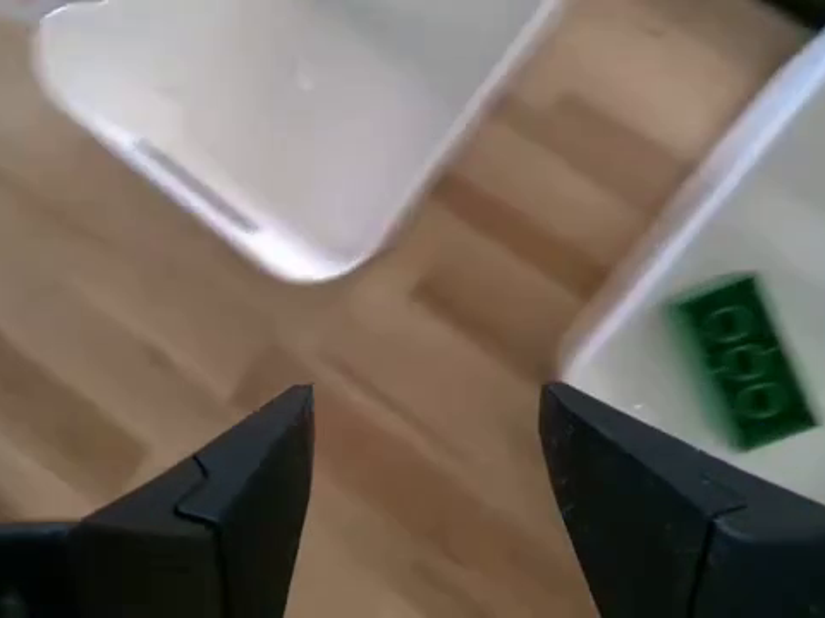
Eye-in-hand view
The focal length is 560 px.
Question: Length of the green block (longest side) in centimeters?
Answer: ~6.7 centimeters

Question: The green block — depth in centimeters?
Answer: ~22.3 centimeters

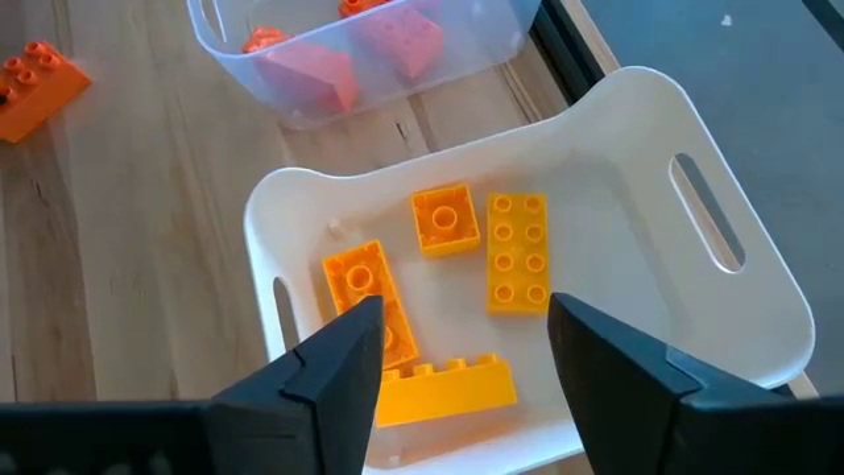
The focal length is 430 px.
Question: Length of the yellow block seen at [517, 211] (longest side) in centimeters?
Answer: ~6.3 centimeters

Question: The red-orange studded plastic brick seen at [42, 81] — depth in centimeters?
Answer: ~27.9 centimeters

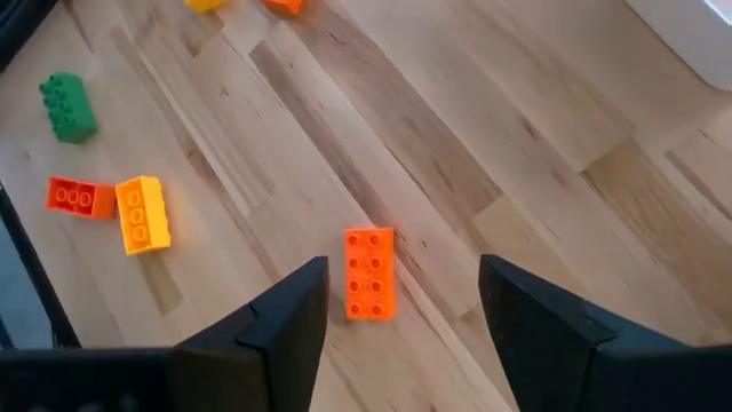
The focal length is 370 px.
Question: Length of the red-orange block seen at [370, 242] (longest side) in centimeters?
Answer: ~6.3 centimeters

Question: The green block seen at [62, 90] — depth in centimeters?
Answer: ~36.8 centimeters

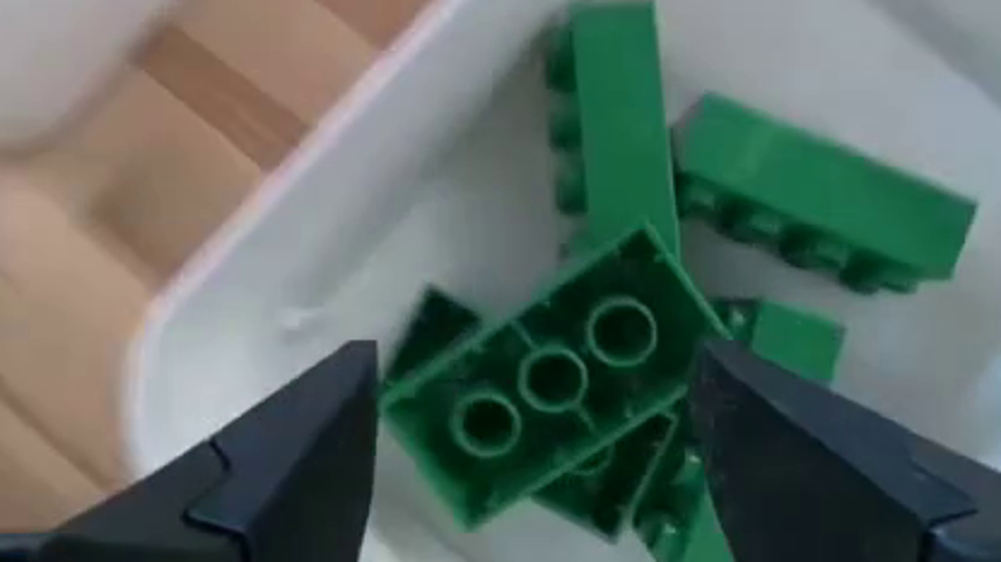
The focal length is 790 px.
Question: The green block seen at [864, 223] — depth in centimeters?
Answer: ~17.2 centimeters

